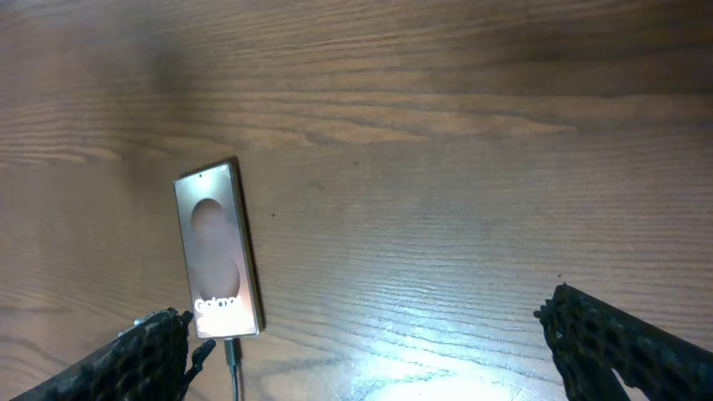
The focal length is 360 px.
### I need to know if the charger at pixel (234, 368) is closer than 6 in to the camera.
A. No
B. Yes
A. No

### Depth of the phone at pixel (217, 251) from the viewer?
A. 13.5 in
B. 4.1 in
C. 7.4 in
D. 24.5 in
A. 13.5 in

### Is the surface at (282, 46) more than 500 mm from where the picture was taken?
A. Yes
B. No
B. No

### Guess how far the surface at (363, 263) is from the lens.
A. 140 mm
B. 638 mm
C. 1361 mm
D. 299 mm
D. 299 mm

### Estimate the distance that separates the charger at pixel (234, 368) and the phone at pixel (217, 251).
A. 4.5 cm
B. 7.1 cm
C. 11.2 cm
C. 11.2 cm

